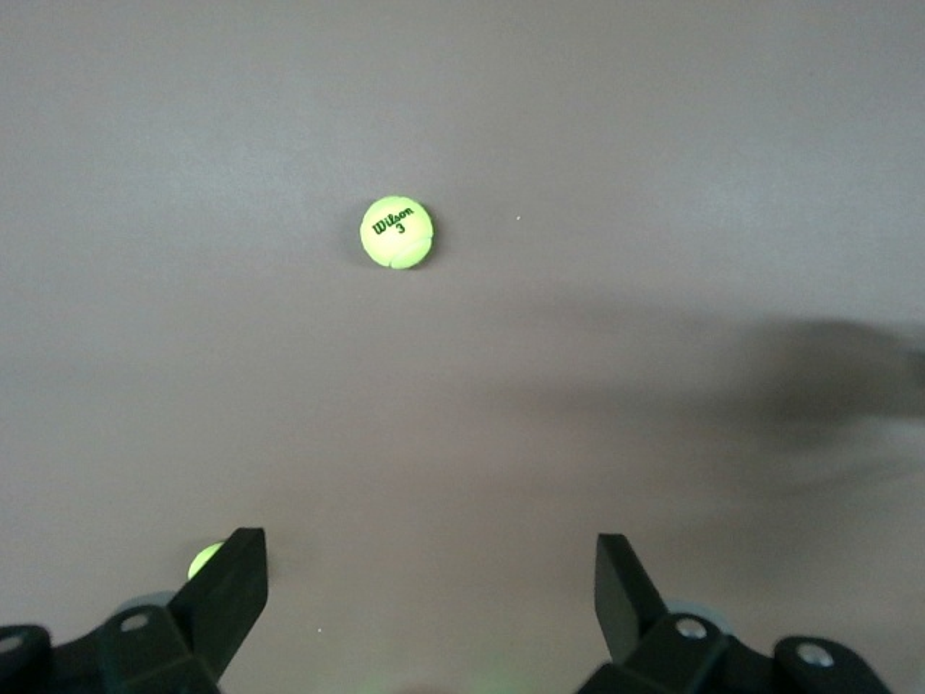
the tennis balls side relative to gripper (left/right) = Left
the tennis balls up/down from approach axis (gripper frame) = Up: 14.1 centimetres
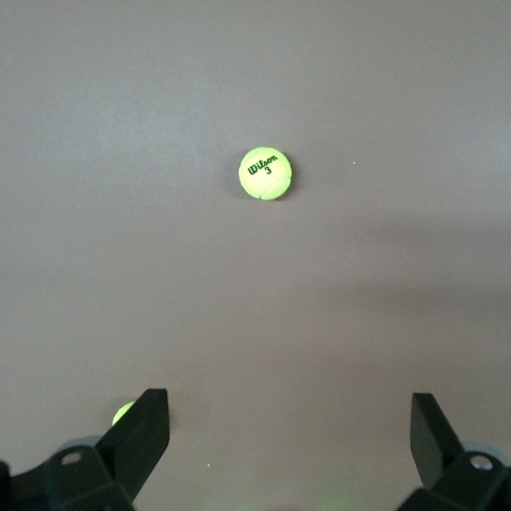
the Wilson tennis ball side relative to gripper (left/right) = Left
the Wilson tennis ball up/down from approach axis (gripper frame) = Up: 13.9 centimetres
